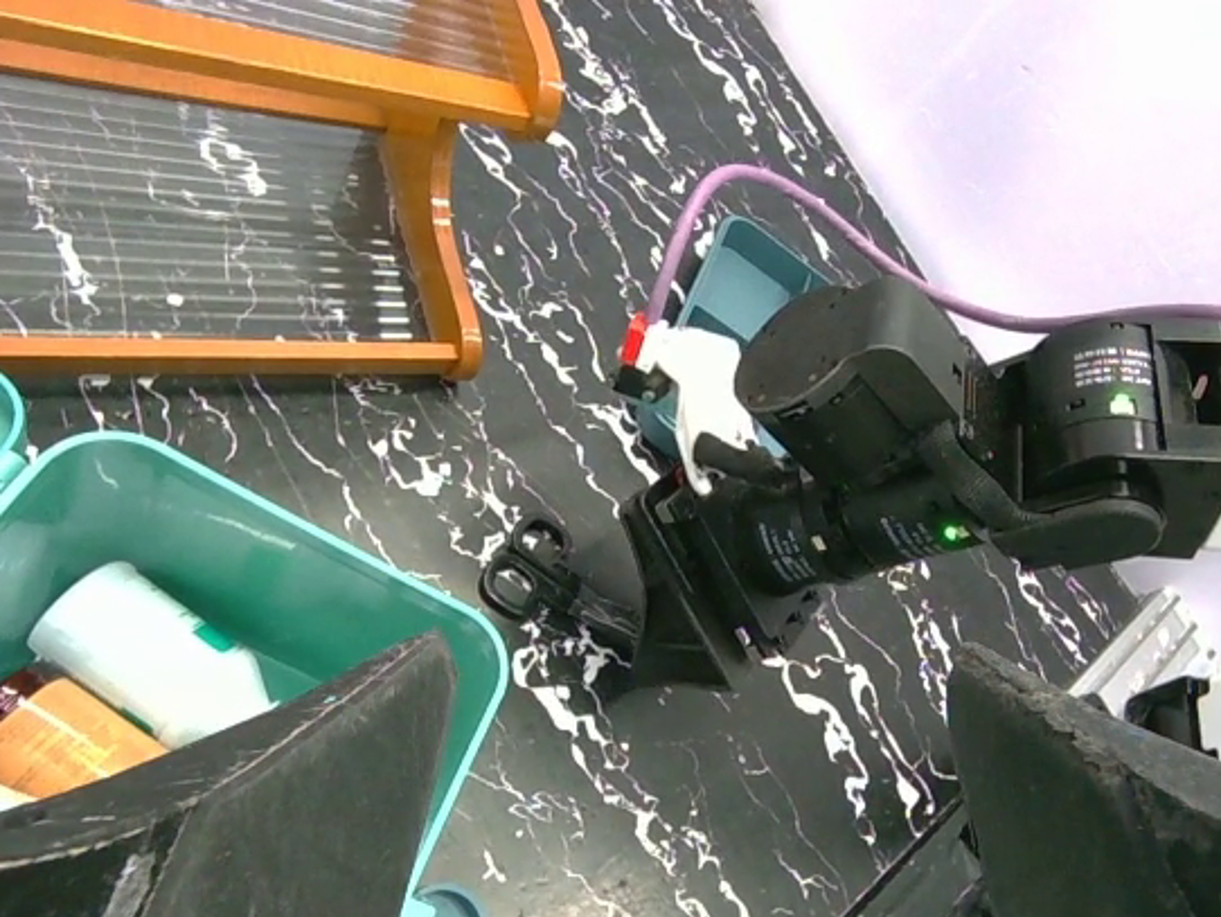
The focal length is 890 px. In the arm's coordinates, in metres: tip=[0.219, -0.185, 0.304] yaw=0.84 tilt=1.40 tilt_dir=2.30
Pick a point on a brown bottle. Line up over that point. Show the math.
Brown bottle: pixel (61, 742)
Spot straight below the gripper: (323, 869)
Error right in the picture ≈ -0.101 m
Error up in the picture ≈ 0.027 m
Picture right, in the arm's axes = (cos(yaw), sin(yaw)) = (cos(0.84), sin(0.84)) = (0.667, 0.745)
Picture up, in the arm's axes = (-sin(yaw), cos(yaw)) = (-0.745, 0.667)
Move = error right · picture right + error up · picture up = -0.101 · (0.667, 0.745) + 0.027 · (-0.745, 0.667) = (-0.087, -0.057) m
Target = tip + move = (0.219, -0.185) + (-0.087, -0.057) = (0.132, -0.242) m
Length of the move = √((-0.087)² + (-0.057)²) = 0.104 m
Lined up already (within 0.02 m)? 0.104 ≥ 0.02, so no
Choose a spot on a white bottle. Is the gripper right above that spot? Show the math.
White bottle: pixel (118, 631)
Spot straight below the gripper: (323, 869)
Error right in the picture ≈ -0.095 m
Error up in the picture ≈ 0.068 m
Picture right, in the arm's axes = (cos(yaw), sin(yaw)) = (cos(0.84), sin(0.84)) = (0.667, 0.745)
Picture up, in the arm's axes = (-sin(yaw), cos(yaw)) = (-0.745, 0.667)
Move = error right · picture right + error up · picture up = -0.095 · (0.667, 0.745) + 0.068 · (-0.745, 0.667) = (-0.114, -0.025) m
Target = tip + move = (0.219, -0.185) + (-0.114, -0.025) = (0.105, -0.210) m
Length of the move = √((-0.114)² + (-0.025)²) = 0.117 m
Lined up (within 0.02 m)? 0.117 ≥ 0.02, so no
